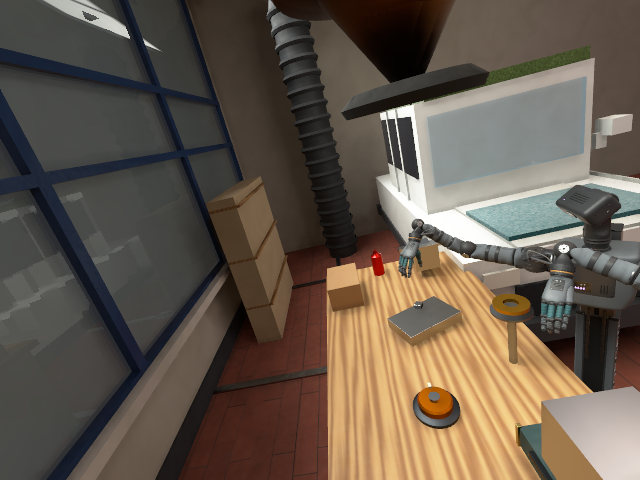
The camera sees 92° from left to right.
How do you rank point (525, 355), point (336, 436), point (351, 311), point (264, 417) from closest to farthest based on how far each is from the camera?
point (336, 436), point (525, 355), point (351, 311), point (264, 417)

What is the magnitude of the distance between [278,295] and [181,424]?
58.01 inches

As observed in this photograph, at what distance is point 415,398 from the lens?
1.083 m

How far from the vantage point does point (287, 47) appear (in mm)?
3742

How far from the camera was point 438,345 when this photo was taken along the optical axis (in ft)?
4.295

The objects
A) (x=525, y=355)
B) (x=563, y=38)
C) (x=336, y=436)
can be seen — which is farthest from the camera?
(x=563, y=38)

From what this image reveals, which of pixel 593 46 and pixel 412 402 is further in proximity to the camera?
pixel 593 46

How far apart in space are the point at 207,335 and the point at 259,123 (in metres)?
3.284

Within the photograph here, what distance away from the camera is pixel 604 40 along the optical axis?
430.7cm

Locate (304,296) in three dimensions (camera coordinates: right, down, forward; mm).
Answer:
(-192, 700, 3846)

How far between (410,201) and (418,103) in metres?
0.988

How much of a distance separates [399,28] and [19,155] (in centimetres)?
170.1

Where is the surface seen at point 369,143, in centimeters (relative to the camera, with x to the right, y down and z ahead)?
(76.9, -150.0, 482.2)

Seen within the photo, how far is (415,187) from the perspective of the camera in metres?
2.896

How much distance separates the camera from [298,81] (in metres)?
3.856

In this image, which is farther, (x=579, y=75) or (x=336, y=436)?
(x=579, y=75)

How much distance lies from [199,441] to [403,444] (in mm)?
1893

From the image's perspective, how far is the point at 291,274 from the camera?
4.552m

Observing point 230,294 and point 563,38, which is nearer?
point 230,294

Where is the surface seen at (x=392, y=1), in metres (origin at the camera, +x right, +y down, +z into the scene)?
(0.259, -0.853, 1.109)

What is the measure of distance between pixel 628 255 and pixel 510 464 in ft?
2.593

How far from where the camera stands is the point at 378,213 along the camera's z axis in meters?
5.055

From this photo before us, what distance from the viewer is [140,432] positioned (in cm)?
182.0
